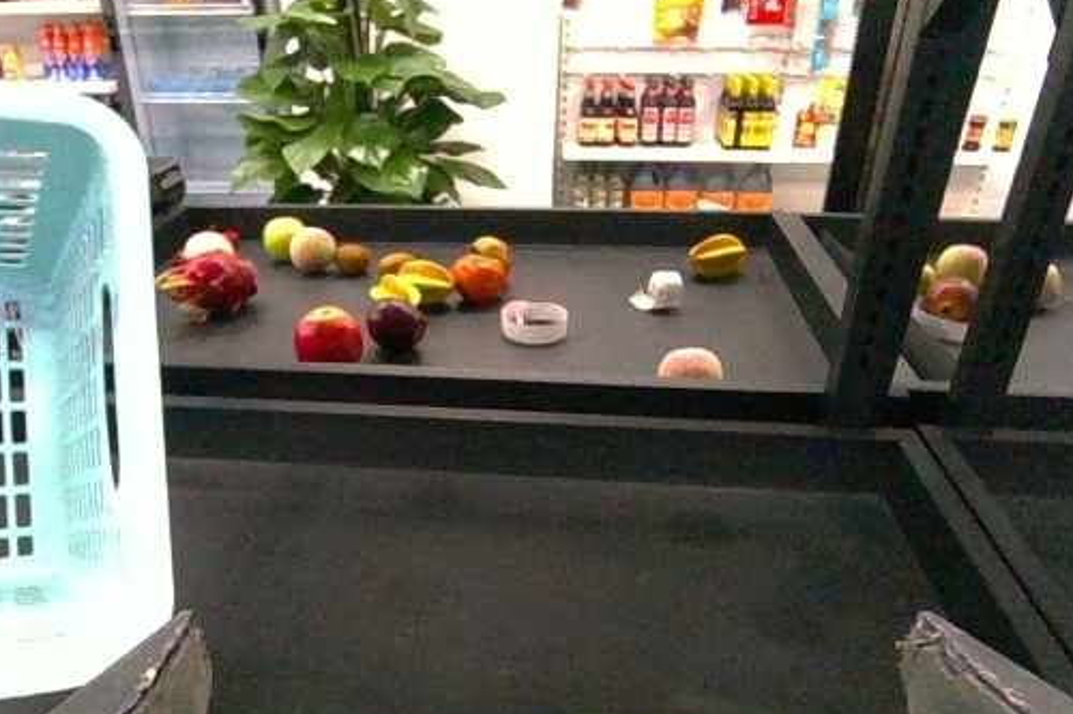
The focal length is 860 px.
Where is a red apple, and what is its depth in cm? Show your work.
Position in the image: (327, 333)
Edge pixels: (295, 334), (361, 334)
Span in pixels = 361 - 295 = 66 px
Physical span ≈ 8.8 cm
Depth = focal length × physical span / span in pixels = 860 × 8.8 / 66 = 114.7 cm
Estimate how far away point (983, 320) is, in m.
0.877
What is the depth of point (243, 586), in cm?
78.9
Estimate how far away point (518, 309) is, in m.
1.287
